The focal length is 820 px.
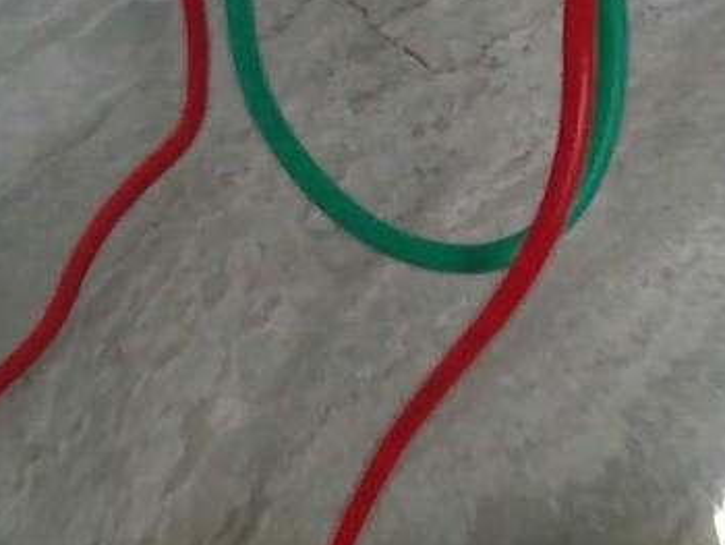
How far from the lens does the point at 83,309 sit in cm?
11.1

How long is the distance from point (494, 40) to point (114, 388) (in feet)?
0.223

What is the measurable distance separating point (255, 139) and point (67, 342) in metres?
0.036

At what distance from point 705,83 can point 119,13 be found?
0.079 metres

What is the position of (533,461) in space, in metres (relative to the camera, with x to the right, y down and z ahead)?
(0.022, 0.025, 0.104)

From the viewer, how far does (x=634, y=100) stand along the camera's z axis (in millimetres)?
107

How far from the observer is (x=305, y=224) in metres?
0.109

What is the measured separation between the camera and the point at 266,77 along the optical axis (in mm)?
112

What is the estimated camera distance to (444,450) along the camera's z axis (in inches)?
4.12

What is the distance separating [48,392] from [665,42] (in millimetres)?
94

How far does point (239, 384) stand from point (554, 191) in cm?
4.8

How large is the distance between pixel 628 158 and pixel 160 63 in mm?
64

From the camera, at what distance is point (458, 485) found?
0.104 meters

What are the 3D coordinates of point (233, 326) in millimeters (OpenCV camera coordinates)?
(-17, 7, 109)

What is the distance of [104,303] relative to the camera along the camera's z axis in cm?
11.1

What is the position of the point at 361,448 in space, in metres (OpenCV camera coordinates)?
(0.000, 0.023, 0.106)

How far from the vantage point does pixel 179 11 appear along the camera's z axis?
0.114m

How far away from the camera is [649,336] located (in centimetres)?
10.4
